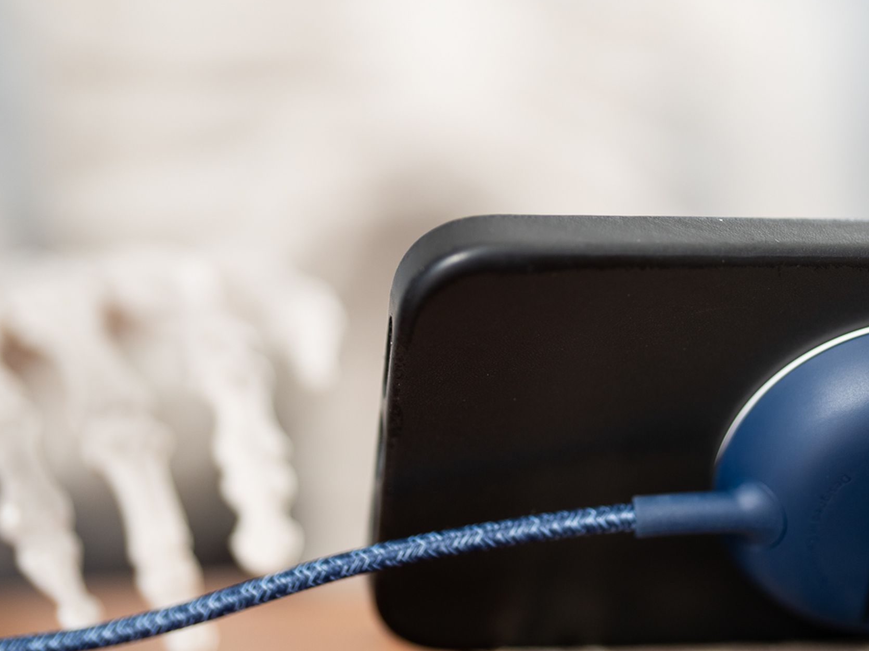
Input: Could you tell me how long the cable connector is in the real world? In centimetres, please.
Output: 2.6
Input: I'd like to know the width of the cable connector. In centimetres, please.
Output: 0.7
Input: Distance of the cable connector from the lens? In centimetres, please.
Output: 24.5
